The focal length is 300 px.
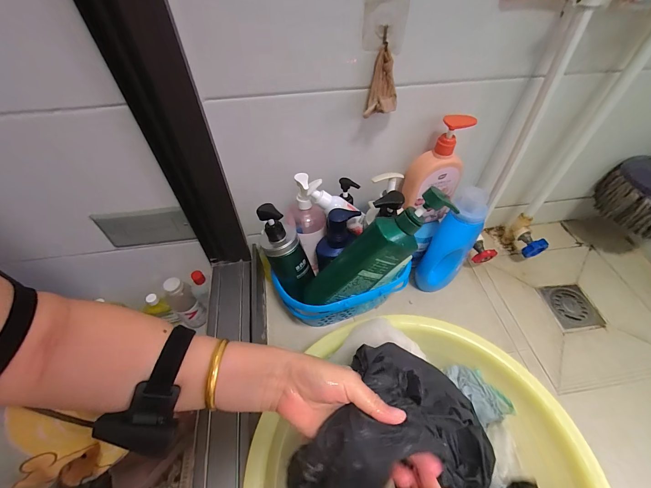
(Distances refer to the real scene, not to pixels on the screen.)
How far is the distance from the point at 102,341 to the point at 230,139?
36.1 cm

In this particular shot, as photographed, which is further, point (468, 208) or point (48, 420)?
point (468, 208)

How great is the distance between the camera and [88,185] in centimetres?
50.1

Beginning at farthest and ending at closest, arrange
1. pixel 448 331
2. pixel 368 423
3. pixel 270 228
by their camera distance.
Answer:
1. pixel 270 228
2. pixel 448 331
3. pixel 368 423

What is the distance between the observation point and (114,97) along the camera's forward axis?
0.40 meters

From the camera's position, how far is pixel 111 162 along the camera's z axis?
0.47 metres

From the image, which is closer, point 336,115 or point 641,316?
point 336,115

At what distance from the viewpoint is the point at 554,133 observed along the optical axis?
1.912 feet

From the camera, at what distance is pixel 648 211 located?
59.5 centimetres

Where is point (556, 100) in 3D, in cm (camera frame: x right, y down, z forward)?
(41.1, -25.5, 53.5)

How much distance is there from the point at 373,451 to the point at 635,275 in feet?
2.68

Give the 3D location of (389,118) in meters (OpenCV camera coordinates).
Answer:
(0.109, -0.214, 0.512)

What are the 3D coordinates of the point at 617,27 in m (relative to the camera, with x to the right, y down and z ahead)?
(0.418, -0.310, 0.430)

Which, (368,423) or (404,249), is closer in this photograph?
(368,423)

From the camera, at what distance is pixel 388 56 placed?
0.41m

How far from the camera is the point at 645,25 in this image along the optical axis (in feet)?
1.40

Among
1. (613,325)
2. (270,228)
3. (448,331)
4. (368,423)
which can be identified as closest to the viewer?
(368,423)

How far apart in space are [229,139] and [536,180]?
0.64m

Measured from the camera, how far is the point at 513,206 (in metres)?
0.73

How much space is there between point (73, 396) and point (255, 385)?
14.9cm

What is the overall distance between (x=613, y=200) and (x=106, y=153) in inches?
38.30

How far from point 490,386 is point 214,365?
376mm

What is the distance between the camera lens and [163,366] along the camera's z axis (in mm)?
275
